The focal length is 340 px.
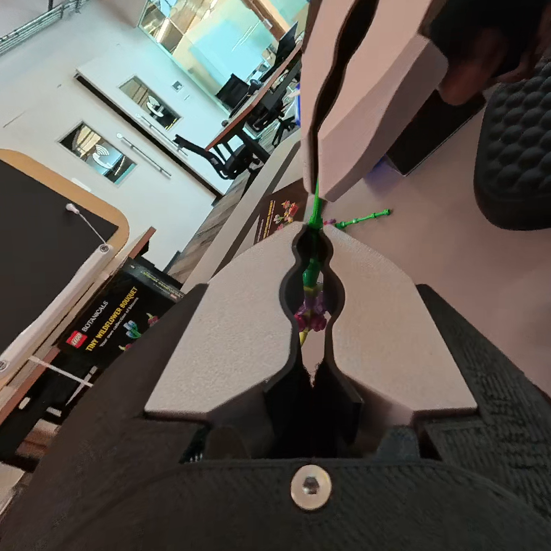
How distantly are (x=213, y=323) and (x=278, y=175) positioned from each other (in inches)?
27.05

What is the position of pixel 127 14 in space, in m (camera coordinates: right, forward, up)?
(-2.130, 5.036, 3.856)

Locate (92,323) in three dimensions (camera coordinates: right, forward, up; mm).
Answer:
(-217, 444, -56)

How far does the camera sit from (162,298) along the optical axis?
0.49m

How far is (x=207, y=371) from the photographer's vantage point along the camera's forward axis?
0.246ft

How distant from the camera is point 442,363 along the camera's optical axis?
0.229ft

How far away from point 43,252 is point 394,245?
0.50m

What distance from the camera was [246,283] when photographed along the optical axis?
0.320 feet

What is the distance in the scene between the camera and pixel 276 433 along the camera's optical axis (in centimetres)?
7.8

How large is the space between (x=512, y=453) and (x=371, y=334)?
0.03 m

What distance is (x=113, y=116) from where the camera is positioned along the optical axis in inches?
189.84

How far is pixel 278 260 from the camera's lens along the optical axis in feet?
0.35

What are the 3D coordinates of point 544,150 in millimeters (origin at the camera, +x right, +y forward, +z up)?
(164, 183, 76)

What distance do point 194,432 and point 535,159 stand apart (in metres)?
0.23

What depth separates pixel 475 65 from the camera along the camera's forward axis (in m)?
0.10

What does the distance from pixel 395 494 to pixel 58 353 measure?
2.607 feet

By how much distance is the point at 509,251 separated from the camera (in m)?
0.19

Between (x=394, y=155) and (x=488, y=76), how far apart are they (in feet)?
0.73
